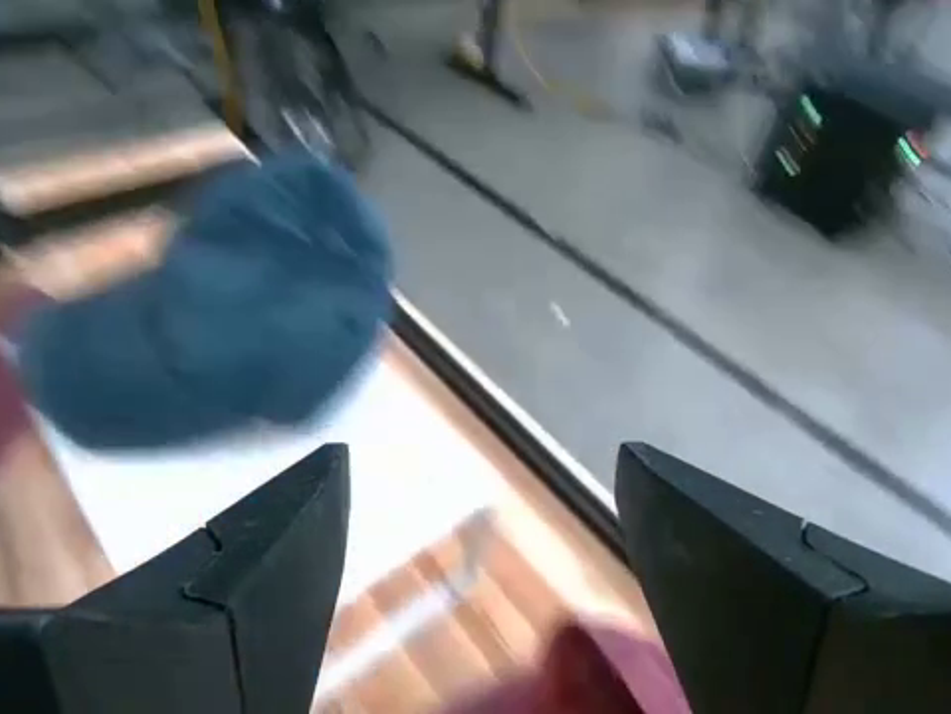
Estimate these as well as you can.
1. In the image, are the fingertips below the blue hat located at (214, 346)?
yes
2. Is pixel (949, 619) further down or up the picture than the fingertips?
down
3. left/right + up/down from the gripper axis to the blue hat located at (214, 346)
5.8 inches to the left / 3.1 inches down
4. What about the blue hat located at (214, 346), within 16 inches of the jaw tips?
yes
